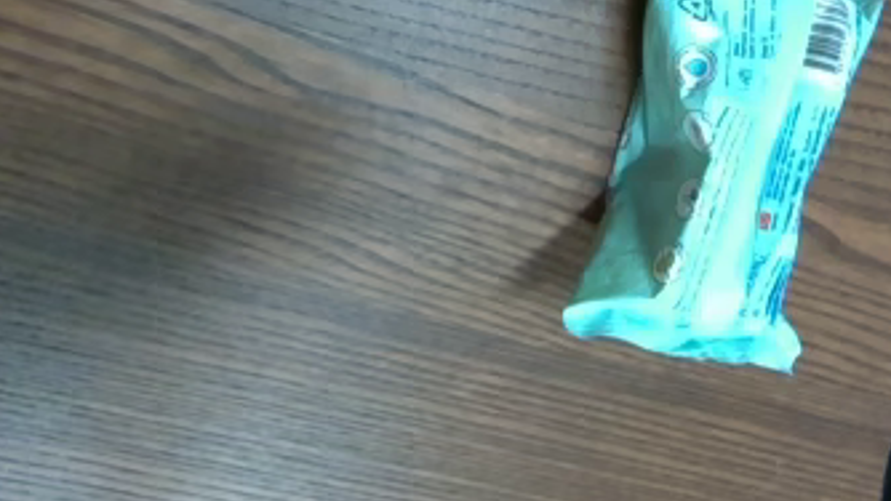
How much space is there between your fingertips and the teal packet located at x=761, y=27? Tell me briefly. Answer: approx 18.7cm
